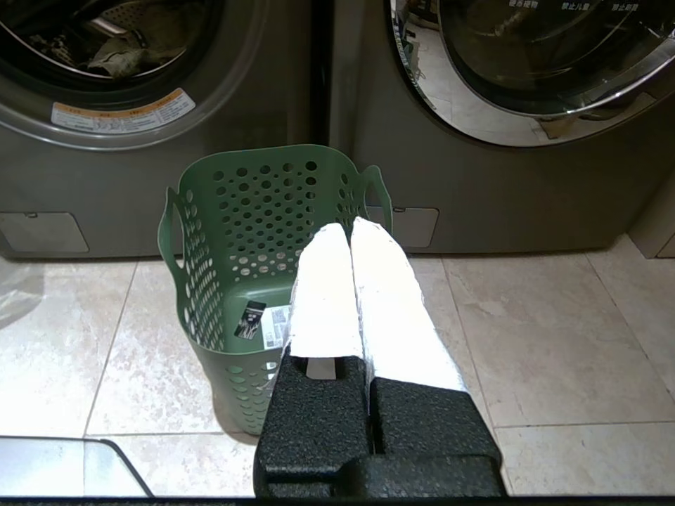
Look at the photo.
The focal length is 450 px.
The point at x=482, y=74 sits 72 centimetres from the camera.
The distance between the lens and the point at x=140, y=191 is 83 centimetres.
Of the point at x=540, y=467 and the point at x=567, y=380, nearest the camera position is the point at x=540, y=467.
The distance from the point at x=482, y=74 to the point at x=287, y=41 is 31 centimetres.
